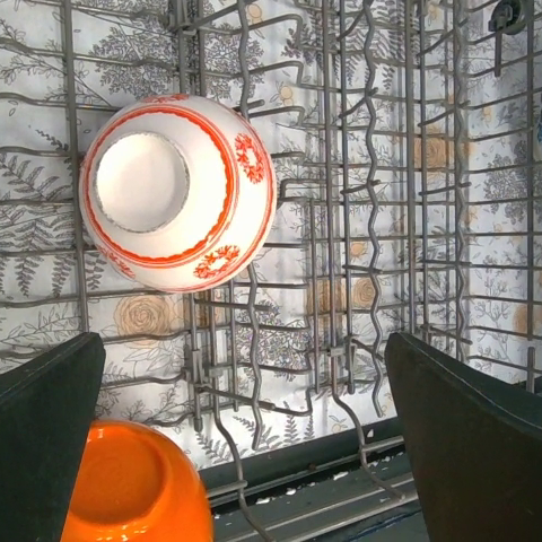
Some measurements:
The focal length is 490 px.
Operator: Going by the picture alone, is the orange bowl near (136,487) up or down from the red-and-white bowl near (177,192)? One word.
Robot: Down.
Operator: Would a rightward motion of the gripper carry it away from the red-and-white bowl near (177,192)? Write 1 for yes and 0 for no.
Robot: 1
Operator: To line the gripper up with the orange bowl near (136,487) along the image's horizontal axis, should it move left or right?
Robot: Left.
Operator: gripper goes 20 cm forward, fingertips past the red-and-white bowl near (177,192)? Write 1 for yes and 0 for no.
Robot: 1
